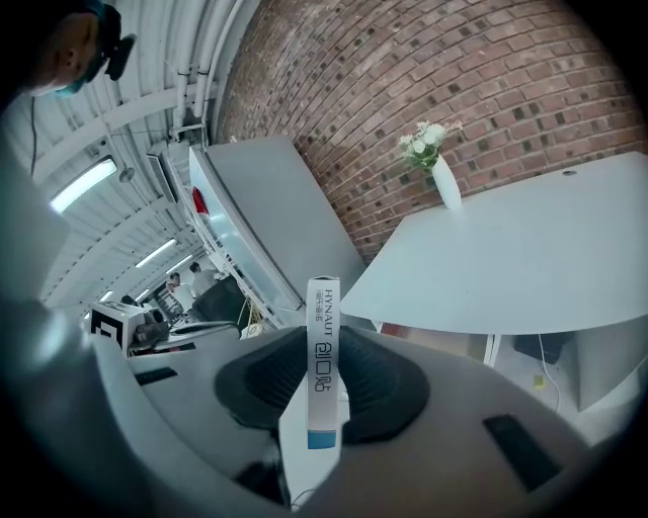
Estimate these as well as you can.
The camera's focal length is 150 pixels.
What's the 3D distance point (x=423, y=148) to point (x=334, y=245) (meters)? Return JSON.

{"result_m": 0.620}

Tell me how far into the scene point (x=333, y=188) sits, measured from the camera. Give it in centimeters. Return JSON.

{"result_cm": 89.5}

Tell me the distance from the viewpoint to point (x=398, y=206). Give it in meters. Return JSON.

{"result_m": 0.712}

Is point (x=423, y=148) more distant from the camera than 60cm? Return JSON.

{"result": false}

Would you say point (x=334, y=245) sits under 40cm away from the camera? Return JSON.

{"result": false}

